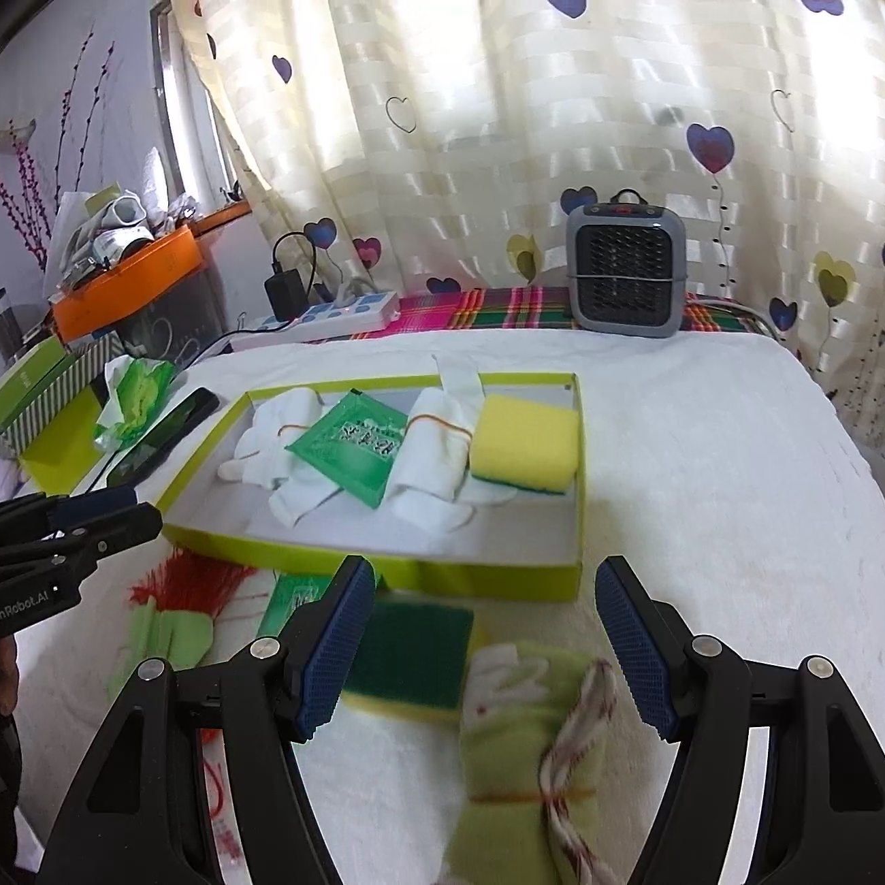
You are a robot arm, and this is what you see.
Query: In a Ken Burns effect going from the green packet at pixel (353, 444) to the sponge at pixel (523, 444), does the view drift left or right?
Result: right
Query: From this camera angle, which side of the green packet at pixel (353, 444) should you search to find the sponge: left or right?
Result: right
